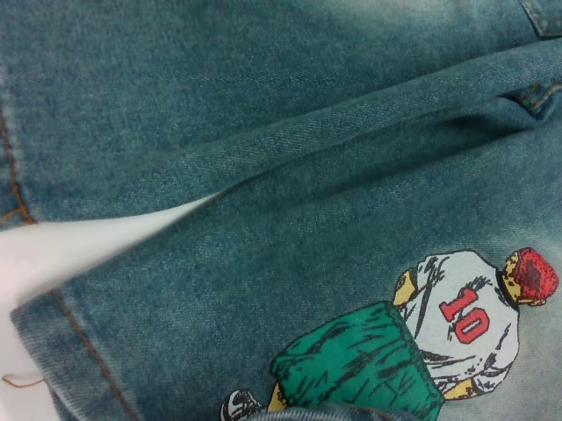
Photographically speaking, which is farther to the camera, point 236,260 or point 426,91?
point 426,91

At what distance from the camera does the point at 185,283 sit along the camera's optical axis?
18.7 centimetres

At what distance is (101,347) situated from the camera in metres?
0.172

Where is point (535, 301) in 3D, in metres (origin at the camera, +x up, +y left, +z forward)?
(-0.040, -0.118, 0.245)

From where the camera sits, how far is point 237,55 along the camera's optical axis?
0.219 metres

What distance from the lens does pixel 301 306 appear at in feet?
0.666

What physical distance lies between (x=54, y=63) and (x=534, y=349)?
22.7 centimetres

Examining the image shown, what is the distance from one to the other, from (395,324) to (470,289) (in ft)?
0.138

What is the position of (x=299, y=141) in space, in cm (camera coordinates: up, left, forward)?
(2.9, -1.0, 21.4)

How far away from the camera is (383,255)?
22.4 cm

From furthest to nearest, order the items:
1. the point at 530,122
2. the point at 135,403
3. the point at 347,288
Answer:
the point at 530,122 > the point at 347,288 > the point at 135,403

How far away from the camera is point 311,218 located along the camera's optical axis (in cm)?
20.9

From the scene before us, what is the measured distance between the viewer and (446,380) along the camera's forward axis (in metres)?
0.216

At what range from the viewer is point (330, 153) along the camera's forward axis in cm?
22.3

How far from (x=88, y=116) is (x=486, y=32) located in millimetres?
204

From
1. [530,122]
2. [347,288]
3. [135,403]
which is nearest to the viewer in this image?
[135,403]

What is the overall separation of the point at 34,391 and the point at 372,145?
159 mm

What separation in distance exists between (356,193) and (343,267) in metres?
0.032

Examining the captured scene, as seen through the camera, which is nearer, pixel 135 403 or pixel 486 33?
pixel 135 403

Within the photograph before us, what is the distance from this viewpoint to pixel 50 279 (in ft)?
0.578

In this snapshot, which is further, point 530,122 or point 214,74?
point 530,122

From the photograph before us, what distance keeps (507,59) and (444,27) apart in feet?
0.113

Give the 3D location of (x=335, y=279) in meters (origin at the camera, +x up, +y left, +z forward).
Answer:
(-0.026, -0.024, 0.211)
